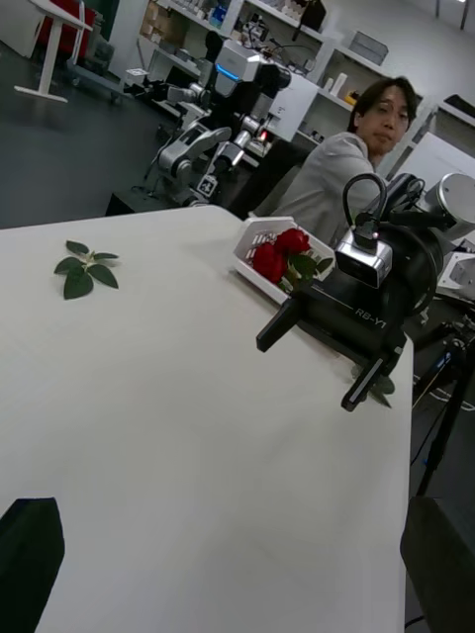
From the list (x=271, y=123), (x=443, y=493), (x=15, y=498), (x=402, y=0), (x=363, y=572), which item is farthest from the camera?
(x=402, y=0)

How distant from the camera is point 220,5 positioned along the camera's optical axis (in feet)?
17.825

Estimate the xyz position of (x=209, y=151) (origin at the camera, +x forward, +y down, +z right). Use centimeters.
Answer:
(242.0, -103.5, -16.2)

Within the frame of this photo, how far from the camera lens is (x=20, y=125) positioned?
10.153 ft

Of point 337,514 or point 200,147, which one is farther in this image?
point 200,147

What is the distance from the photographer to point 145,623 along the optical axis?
0.293 meters

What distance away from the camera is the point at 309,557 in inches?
15.91

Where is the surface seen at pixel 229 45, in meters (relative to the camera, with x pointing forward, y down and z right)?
(2.005, -1.417, -0.032)

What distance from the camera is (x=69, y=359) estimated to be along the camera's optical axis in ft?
1.514

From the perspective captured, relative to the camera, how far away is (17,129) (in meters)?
3.012

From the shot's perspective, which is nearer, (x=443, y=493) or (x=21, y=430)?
(x=21, y=430)

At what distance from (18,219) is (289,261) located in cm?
179.8

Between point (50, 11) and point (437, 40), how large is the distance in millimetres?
4329

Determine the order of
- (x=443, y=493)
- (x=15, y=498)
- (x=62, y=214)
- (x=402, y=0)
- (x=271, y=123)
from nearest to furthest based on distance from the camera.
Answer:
(x=15, y=498) → (x=443, y=493) → (x=62, y=214) → (x=271, y=123) → (x=402, y=0)

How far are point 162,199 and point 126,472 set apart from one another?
2539 mm

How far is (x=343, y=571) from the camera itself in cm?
41.0

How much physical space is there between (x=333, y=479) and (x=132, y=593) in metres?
0.299

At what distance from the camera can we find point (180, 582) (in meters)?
0.327

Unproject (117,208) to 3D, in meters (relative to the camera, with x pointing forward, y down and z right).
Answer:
(2.388, -0.672, -0.727)

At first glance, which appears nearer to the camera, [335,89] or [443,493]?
[443,493]

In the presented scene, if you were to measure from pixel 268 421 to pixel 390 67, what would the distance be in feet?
18.852

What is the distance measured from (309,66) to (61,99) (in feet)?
10.505

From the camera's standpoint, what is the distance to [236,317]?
72.8cm
